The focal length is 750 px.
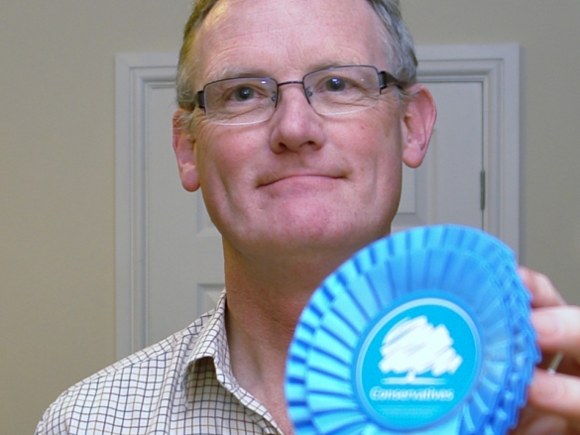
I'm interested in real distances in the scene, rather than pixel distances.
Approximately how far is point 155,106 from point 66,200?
408 mm

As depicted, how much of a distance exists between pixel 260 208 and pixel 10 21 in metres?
1.92

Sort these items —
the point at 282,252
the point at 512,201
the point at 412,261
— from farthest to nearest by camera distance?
the point at 512,201, the point at 282,252, the point at 412,261

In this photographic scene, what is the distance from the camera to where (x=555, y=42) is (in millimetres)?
2192

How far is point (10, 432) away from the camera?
242 cm

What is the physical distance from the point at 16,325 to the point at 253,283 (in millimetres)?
1730

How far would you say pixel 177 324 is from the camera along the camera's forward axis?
7.86ft

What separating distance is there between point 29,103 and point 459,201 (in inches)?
55.0

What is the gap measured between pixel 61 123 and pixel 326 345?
80.3 inches

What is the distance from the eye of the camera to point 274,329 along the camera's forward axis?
0.95 m

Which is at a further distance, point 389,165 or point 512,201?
point 512,201

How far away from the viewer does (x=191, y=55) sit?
1001 millimetres

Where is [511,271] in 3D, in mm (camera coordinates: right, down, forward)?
(151, 37, 505)

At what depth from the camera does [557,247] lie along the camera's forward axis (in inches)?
85.8

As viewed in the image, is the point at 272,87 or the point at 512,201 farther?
the point at 512,201

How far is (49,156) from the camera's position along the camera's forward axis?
2400 millimetres

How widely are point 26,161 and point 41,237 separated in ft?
0.82

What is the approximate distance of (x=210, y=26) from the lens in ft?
3.12

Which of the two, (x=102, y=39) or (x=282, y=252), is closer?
(x=282, y=252)

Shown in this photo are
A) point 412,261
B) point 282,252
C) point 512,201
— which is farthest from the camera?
point 512,201

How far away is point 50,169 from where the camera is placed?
2398 mm

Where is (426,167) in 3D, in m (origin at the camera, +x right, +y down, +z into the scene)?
(0.42, -0.15, 2.28)

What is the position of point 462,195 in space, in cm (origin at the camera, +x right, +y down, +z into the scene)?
(53, -7, 226)
